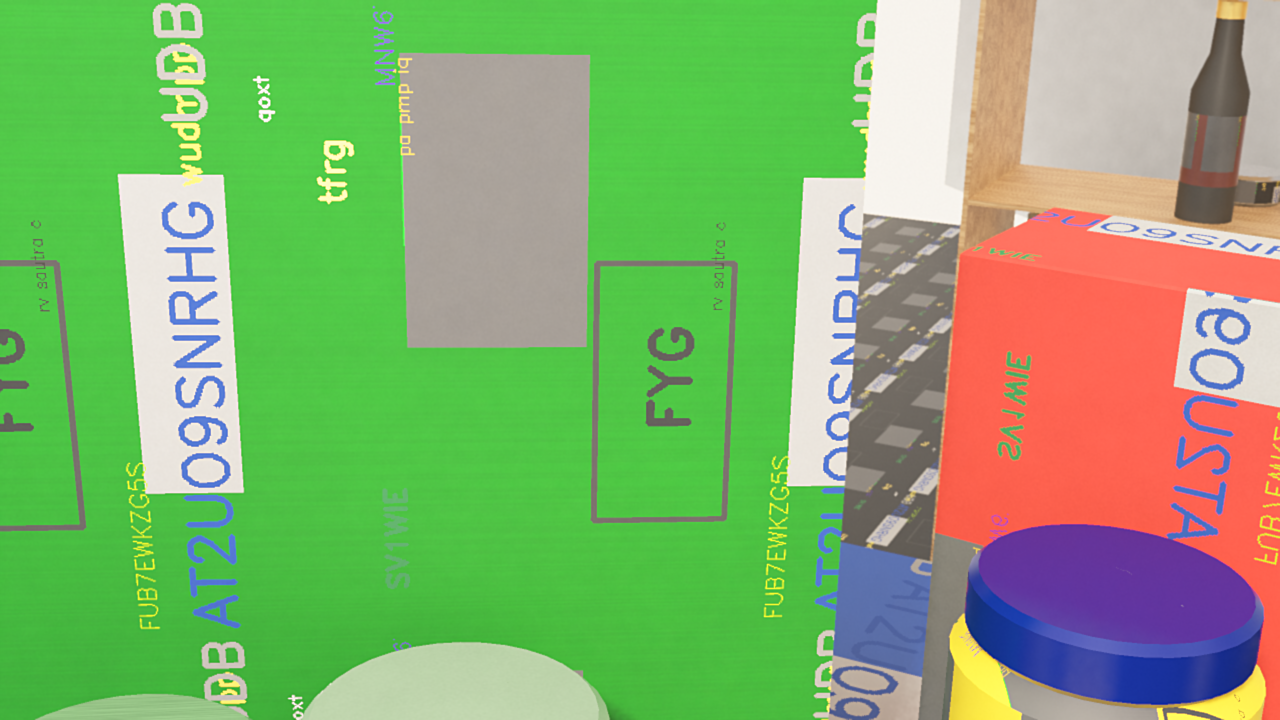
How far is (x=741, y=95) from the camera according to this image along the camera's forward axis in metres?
0.293

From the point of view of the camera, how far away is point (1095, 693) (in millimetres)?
319

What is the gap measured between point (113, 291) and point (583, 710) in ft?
0.396

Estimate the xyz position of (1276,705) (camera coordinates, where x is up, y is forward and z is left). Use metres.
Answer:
(-0.088, 0.390, -0.162)

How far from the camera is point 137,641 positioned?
319 millimetres

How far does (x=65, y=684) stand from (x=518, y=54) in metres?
0.162

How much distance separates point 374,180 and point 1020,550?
0.173 metres

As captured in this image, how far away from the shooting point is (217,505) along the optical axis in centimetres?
31.1

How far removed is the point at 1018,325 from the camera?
40.4 centimetres

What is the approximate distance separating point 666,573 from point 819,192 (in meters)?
0.087

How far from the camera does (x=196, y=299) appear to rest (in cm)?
29.7

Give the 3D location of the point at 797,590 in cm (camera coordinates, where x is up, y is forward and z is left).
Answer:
(-4.9, 32.8, -3.4)

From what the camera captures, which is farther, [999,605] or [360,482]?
[999,605]

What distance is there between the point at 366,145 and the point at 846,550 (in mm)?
382

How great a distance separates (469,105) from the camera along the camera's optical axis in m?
0.290

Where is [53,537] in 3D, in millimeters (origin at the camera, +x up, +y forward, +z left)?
(-36, 310, 119)

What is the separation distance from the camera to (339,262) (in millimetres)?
297

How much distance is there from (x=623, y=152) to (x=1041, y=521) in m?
0.184

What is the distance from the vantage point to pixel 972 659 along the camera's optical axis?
34.3 centimetres
